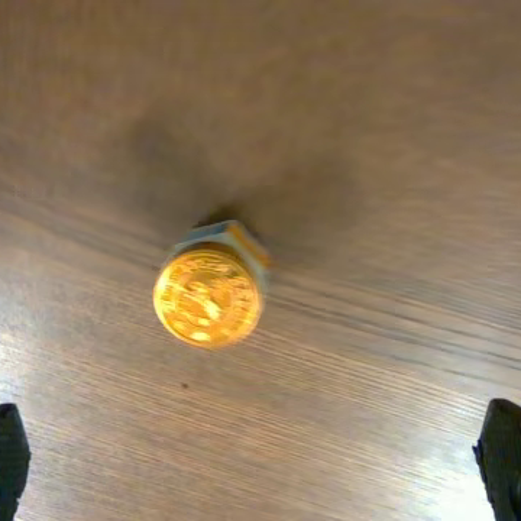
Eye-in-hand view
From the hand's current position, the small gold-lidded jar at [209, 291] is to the left.
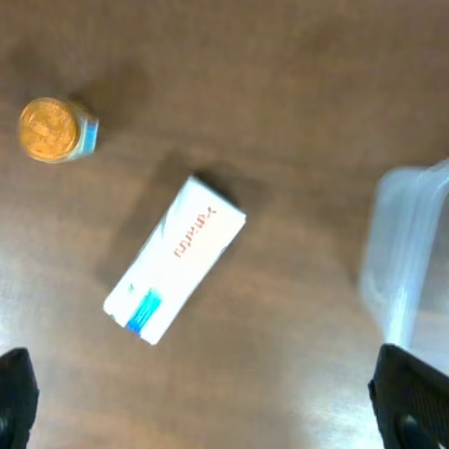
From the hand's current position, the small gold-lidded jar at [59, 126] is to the left.
